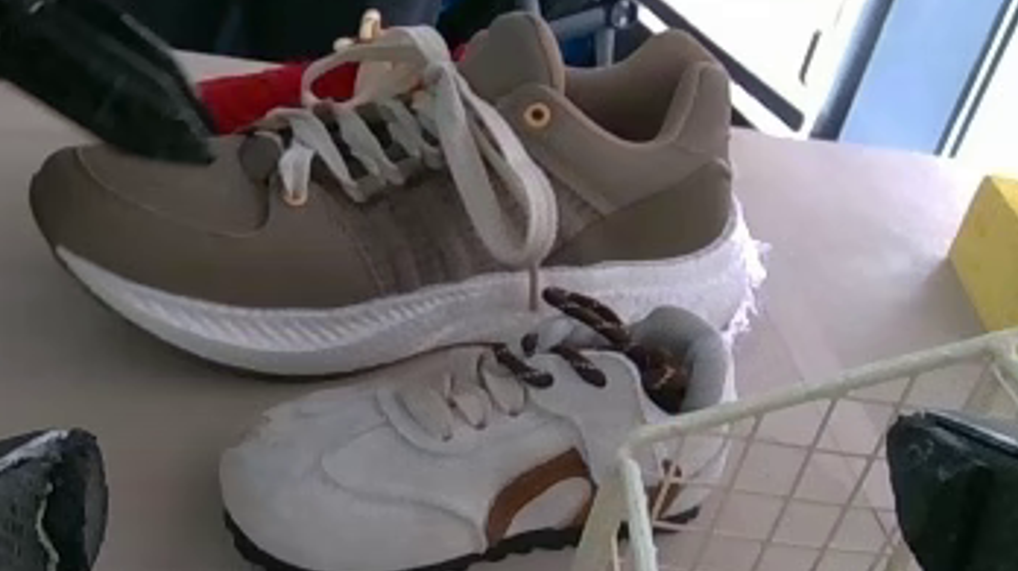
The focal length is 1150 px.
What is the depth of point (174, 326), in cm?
39.9
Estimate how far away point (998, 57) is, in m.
1.457
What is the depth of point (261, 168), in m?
0.407
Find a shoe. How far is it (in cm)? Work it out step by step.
Pixel: (384, 226)
Endpoints: (46, 238), (726, 158)
Size in the image = √((726 − 46)² + (238 − 158)²) = 685 px
True size ≈ 25.4 cm
Distance from the camera = focal length × true size ÷ size in the image = 1150 × 25.4 ÷ 685 = 42.6 cm
